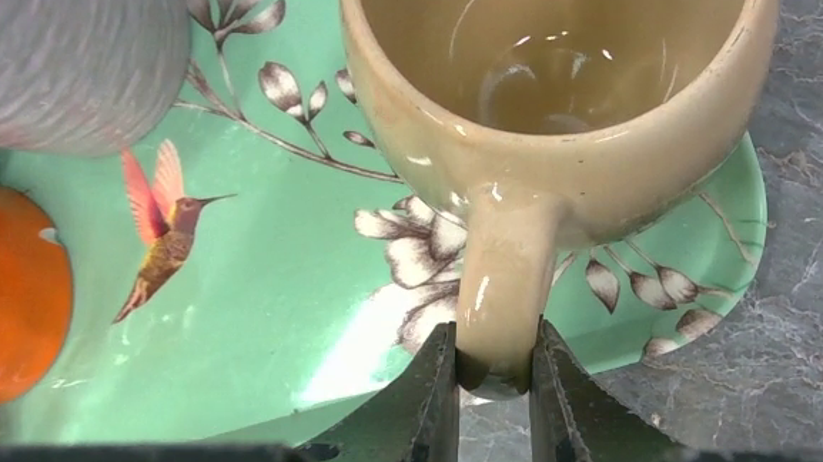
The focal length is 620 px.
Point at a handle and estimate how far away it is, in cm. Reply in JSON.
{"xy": [512, 220], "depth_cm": 12.2}
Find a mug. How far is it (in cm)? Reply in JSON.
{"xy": [558, 46], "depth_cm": 17.5}
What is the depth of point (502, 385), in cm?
12.8
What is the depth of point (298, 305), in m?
0.224
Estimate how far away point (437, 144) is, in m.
0.118
